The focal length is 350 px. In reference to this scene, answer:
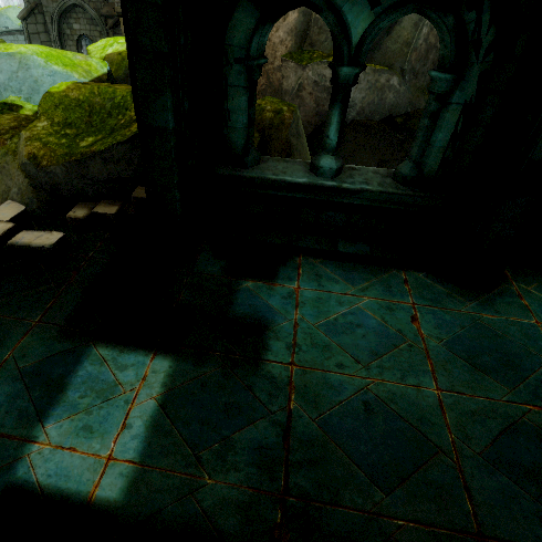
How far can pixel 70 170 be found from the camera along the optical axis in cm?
468

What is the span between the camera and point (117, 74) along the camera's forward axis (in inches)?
294

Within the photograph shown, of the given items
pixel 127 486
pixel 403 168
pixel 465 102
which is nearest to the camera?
pixel 127 486

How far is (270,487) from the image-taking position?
8.52 ft

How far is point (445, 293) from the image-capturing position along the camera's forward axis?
4.43 meters

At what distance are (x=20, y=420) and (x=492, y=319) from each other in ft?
15.5

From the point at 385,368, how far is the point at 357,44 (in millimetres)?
3144

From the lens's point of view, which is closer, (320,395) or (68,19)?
(320,395)

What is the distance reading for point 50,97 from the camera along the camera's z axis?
17.7ft

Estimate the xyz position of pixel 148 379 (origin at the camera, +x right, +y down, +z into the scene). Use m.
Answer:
(-1.10, 0.98, 3.11)

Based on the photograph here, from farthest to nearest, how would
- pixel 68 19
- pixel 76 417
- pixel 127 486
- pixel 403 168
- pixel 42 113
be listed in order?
pixel 68 19 → pixel 42 113 → pixel 403 168 → pixel 76 417 → pixel 127 486

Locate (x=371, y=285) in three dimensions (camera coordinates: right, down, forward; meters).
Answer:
(1.19, 0.18, 4.40)

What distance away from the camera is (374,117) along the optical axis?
9.76 m

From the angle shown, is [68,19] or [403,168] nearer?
[403,168]

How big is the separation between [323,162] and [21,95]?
5.95m

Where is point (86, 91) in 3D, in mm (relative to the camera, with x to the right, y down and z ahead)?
(-3053, -2976, 5538)

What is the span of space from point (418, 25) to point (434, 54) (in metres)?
0.95

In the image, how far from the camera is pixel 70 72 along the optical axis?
20.5 ft

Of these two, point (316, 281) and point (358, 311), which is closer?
point (358, 311)

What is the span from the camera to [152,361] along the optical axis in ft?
10.7

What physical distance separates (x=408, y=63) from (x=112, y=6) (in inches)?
484

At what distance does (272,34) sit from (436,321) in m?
9.31

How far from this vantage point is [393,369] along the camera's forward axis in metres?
3.50
